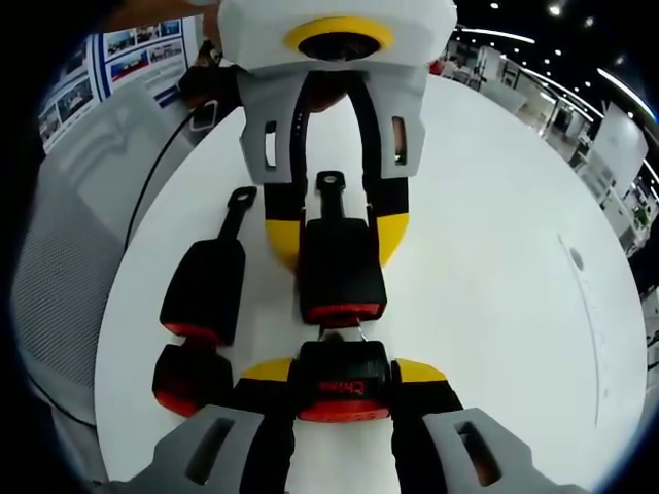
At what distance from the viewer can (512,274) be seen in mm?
165

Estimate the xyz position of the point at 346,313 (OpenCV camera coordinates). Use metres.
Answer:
(0.006, 0.035, 0.129)

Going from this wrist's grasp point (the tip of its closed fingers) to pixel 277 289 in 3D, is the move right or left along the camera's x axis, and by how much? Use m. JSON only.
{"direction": "left", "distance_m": 0.047}

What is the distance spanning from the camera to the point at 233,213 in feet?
0.609

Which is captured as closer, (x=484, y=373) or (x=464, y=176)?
(x=484, y=373)

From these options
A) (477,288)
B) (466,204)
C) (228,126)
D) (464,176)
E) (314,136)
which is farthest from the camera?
(228,126)

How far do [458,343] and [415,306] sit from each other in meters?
0.045

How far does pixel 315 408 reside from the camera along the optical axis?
8.8cm

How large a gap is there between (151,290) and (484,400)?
29.3cm

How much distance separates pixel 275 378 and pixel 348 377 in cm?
3.6

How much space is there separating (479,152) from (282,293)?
39.3cm

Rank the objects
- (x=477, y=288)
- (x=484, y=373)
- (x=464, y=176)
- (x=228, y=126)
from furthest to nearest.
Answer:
(x=228, y=126) → (x=464, y=176) → (x=477, y=288) → (x=484, y=373)

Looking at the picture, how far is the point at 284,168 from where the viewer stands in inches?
4.29

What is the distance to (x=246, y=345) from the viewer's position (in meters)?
0.131

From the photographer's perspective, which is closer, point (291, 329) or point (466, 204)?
point (291, 329)

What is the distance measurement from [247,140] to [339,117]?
1.002ft

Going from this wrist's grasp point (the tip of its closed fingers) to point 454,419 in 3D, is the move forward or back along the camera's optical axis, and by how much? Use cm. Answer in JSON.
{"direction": "back", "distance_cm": 7.7}

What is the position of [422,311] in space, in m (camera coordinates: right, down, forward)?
(0.063, 0.041, 0.148)

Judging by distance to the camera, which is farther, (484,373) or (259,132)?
(484,373)

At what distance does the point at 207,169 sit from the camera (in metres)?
0.246

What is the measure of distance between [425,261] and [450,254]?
28mm

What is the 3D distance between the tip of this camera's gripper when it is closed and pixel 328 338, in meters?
0.014

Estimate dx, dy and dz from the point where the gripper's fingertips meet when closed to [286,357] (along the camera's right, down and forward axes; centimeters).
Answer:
(-3.6, 0.5, 0.3)

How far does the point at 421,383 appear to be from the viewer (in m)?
0.077

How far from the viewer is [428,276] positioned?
16.4 centimetres

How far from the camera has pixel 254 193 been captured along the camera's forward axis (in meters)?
0.206

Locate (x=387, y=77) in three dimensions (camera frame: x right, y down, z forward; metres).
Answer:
(0.025, -0.086, 0.077)
